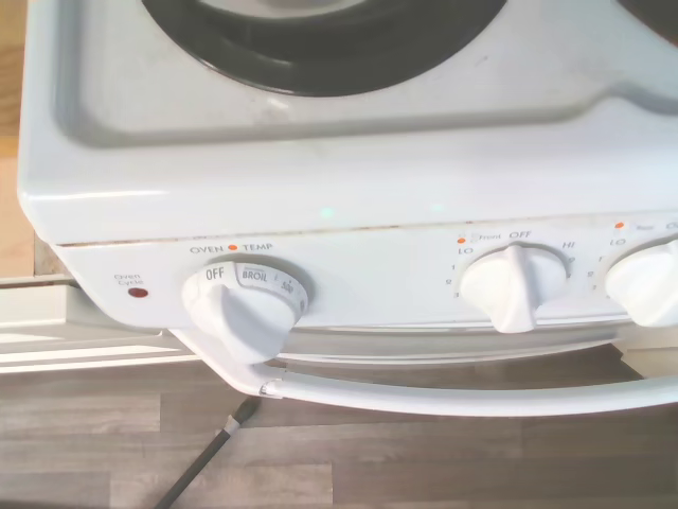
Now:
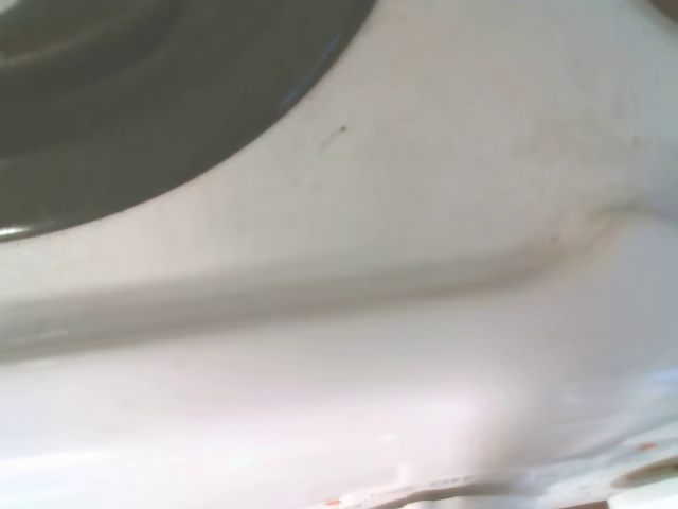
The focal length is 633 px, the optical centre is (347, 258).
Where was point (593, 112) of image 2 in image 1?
[598, 54]
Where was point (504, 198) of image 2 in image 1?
[555, 89]
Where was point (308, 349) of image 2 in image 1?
[469, 139]
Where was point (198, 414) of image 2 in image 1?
[423, 161]
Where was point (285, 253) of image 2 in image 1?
[457, 108]
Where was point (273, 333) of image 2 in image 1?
[454, 132]
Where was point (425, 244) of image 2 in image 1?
[518, 107]
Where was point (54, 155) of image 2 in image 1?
[364, 63]
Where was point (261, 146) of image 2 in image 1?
[448, 63]
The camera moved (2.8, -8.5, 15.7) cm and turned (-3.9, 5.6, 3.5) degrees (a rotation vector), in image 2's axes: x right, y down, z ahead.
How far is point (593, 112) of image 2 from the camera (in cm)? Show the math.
Same point in image 1: (598, 54)
Lens distortion: small
With the camera's turn undone = (598, 54) rotated by (3.9, -5.6, -3.5) degrees = (520, 0)
Parallax in y = 0 - 112 = -112 px
Pixels from centre = 0 - 258 = -258 px
Depth = (focal length · move down - pixels from centre · move ahead) / parallax = (633 · (-8.5) - (-258) · 15.7) / (-112) = (-5380.5 - (-4050.6)) / (-112) = -1329.9 / (-112) = 11.9 cm
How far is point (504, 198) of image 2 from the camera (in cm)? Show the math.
Same point in image 1: (555, 89)
Lens distortion: small
With the camera's turn undone = (555, 89) rotated by (3.9, -5.6, -3.5) degrees = (480, 36)
Parallax in y = 36 - 198 = -162 px
Pixels from centre = 36 - 258 = -222 px
Depth = (focal length · move down - pixels from centre · move ahead) / parallax = (633 · (-8.5) - (-222) · 15.7) / (-162) = (-5380.5 - (-3485.4)) / (-162) = -1895.1 / (-162) = 11.7 cm
